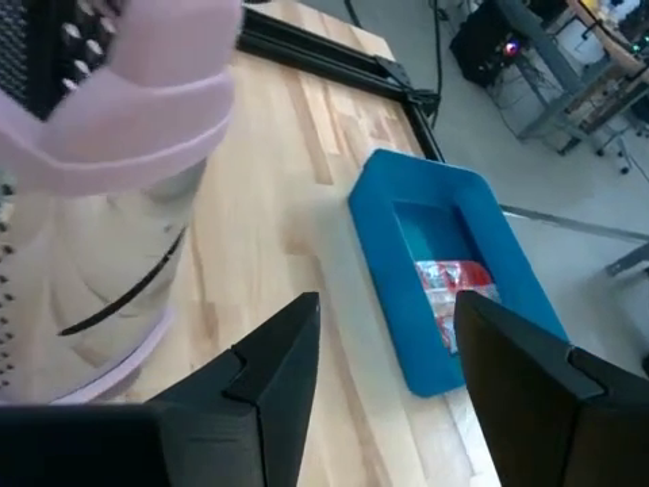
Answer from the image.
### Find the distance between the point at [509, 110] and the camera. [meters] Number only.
3.373

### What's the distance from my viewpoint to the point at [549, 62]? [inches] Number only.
120.0

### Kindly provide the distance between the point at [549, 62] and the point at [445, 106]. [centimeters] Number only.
92.3

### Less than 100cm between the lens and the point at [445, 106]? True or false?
false

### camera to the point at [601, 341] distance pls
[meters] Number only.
2.218

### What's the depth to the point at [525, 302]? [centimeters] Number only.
48.6

